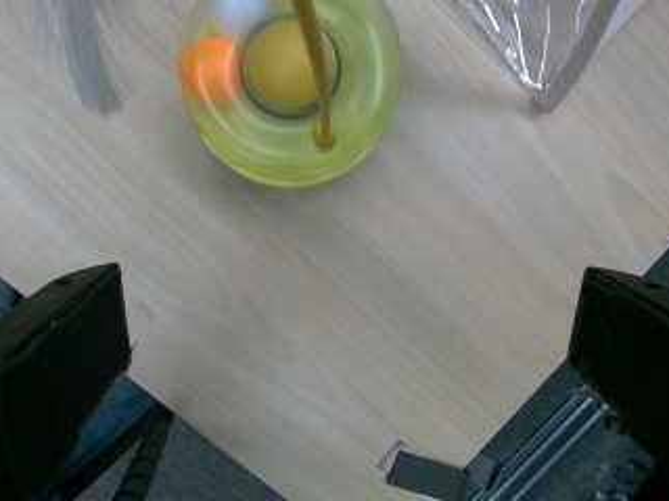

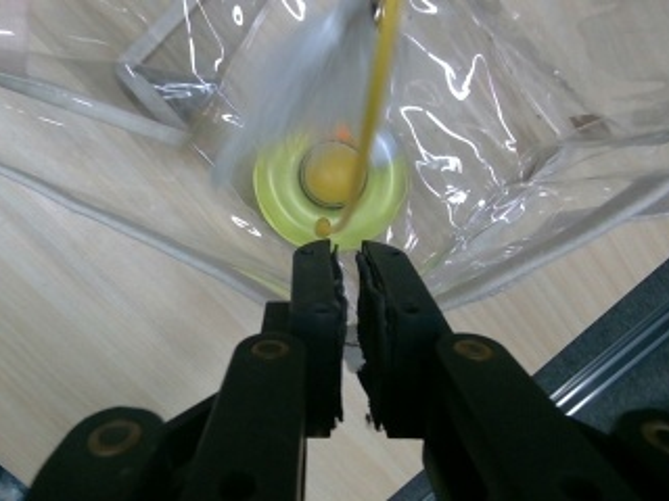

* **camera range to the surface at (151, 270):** 29.3 centimetres.
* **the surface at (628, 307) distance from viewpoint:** 112.2 centimetres.
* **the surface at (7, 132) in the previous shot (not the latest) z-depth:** 20.4 centimetres.
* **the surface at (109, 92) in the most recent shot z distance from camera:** 26.7 centimetres.
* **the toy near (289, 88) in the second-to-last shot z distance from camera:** 16.6 centimetres.
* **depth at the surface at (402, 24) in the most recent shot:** 29.7 centimetres.
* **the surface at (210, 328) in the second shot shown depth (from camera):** 30.7 centimetres.
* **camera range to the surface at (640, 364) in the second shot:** 114.9 centimetres.
